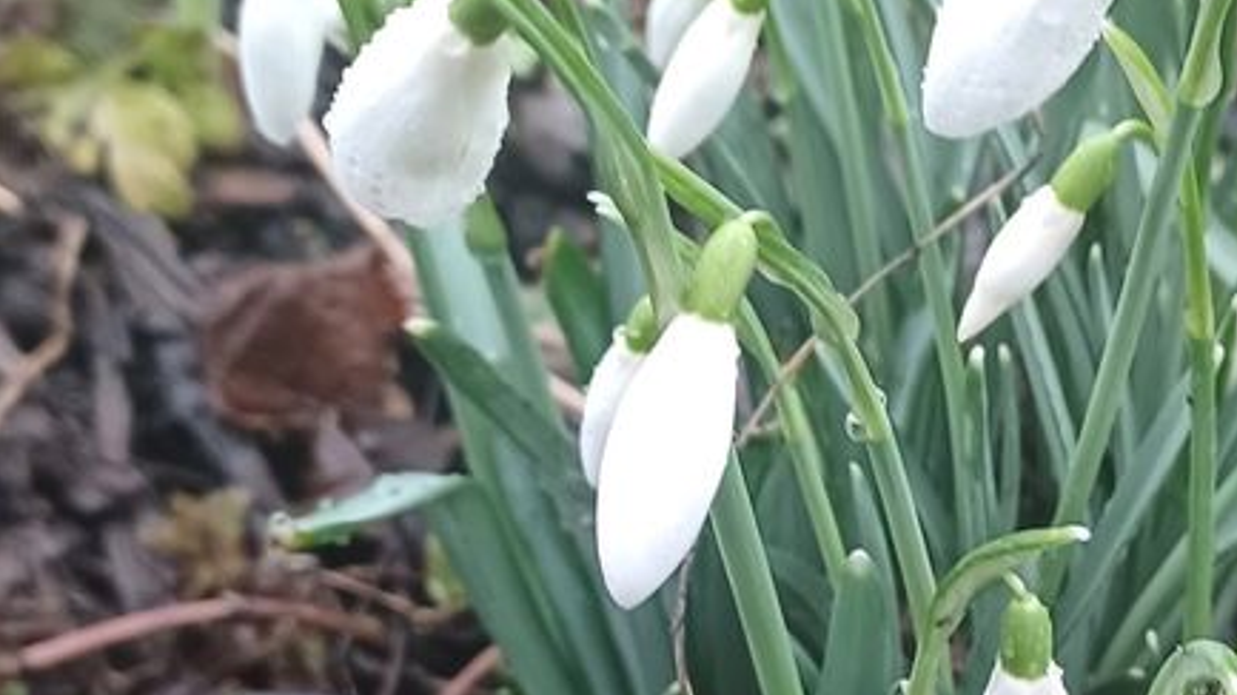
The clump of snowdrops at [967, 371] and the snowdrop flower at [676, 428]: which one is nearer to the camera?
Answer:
The snowdrop flower
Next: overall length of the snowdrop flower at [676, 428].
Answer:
Approximately 28 mm
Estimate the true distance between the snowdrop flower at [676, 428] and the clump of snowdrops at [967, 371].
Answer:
Approximately 65 mm
